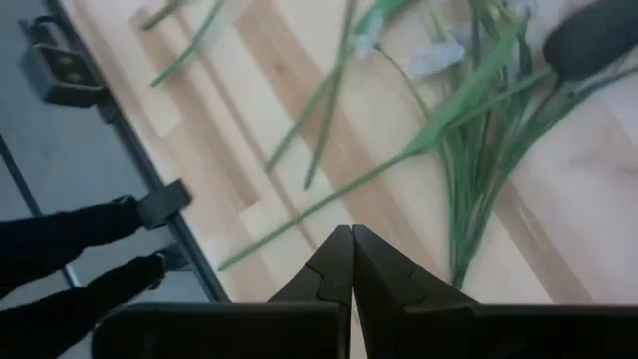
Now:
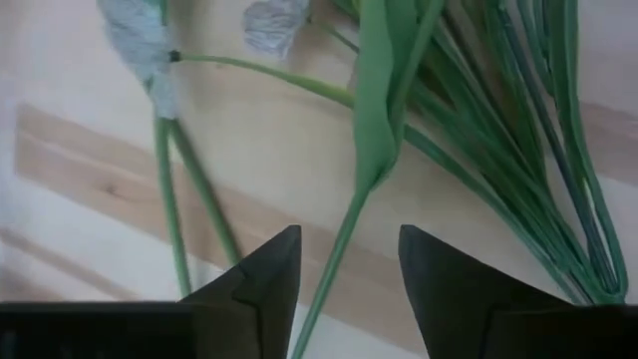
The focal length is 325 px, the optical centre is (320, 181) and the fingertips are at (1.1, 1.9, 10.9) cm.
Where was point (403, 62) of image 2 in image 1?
[460, 116]
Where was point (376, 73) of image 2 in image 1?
[446, 110]
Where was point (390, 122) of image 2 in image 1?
[437, 136]
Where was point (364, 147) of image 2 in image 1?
[418, 139]
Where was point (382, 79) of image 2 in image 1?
[447, 117]
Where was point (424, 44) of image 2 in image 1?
[471, 113]
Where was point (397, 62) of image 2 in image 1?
[456, 112]
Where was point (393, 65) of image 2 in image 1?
[454, 112]
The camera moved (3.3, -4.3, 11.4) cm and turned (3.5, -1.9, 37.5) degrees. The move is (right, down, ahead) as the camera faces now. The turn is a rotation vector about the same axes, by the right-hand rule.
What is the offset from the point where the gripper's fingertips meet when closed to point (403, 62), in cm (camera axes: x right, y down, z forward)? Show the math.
Match in image 1: (460, 116)
Lens distortion: small
Corrected for the turn = (460, 116) rotated by (-3.5, 1.9, -37.5) degrees = (407, 60)
Parallax in x = 407 - 403 = 4 px, too small to triangulate
Estimated depth ~ 9.9 cm
Right of the camera = (x - centre x) * depth / focal length = (403 - 320) * 9.9 / 325 = 2.5 cm
Down from the camera = (y - centre y) * depth / focal length = (62 - 181) * 9.9 / 325 = -3.6 cm
Offset = (right, down, depth) - fingertips = (2.5, -3.6, 9.9) - (1.1, 1.9, 10.9) = (1.4, -5.5, -1.0) cm
Between the fingers? no
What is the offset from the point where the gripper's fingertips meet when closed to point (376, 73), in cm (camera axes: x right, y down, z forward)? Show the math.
Match in image 1: (446, 110)
Lens distortion: small, but the shift is too small to rely on once the turn is undone
Estimated depth ~ 9.3 cm
Right of the camera = (x - centre x) * depth / focal length = (376 - 320) * 9.3 / 325 = 1.6 cm
Down from the camera = (y - centre y) * depth / focal length = (73 - 181) * 9.3 / 325 = -3.1 cm
Offset = (right, down, depth) - fingertips = (1.6, -3.1, 9.3) - (1.1, 1.9, 10.9) = (0.5, -5.0, -1.6) cm
Between the fingers? no
